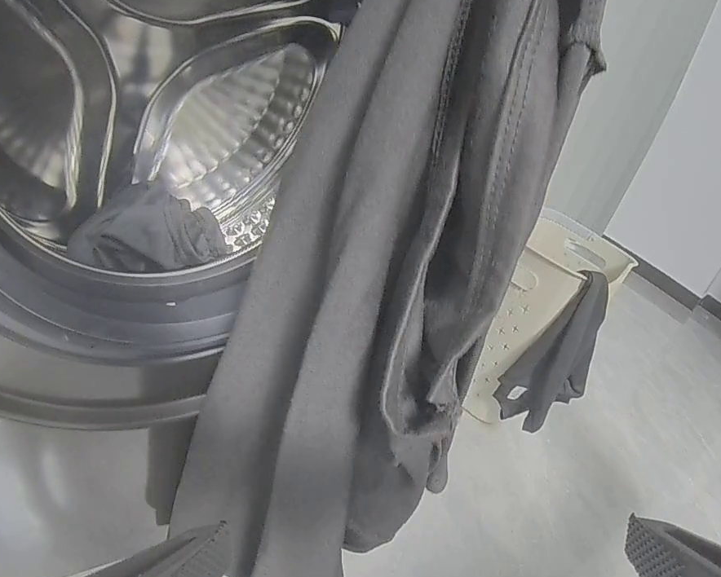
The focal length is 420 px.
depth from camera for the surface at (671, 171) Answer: It's about 1.866 m away.
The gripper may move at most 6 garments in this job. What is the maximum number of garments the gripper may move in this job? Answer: The gripper may move at most 6 garments.
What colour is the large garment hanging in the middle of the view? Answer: Dark grey
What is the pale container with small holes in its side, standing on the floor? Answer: It is a plastic laundry basket.
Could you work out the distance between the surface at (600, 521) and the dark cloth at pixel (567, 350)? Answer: About 0.326 m apart.
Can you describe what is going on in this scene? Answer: A large piece of clothing hangs in front of the open door of a washing machine or dryer, and another piece of fabric lies inside the metal drum. Behind it, a basket stands on the floor with some cloth draped over its edge. The tips of a gripper show at the bottom of the view.
